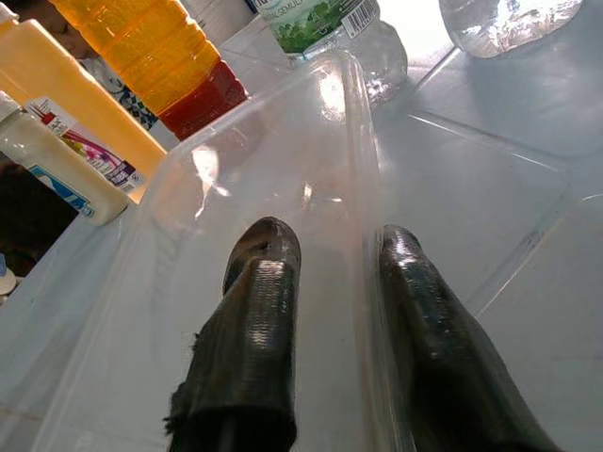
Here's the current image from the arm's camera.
Work out how far pixel (57, 313) is from the camera's viewpoint.
Options: 60 mm | 105 mm | 184 mm | 324 mm
324 mm
Who's closer to the camera, pixel (569, 160) or pixel (268, 293)?
Options: pixel (268, 293) | pixel (569, 160)
pixel (268, 293)
Is it the case that pixel (550, 54) is closer to the camera than pixel (463, 265)?
Options: Yes | No
No
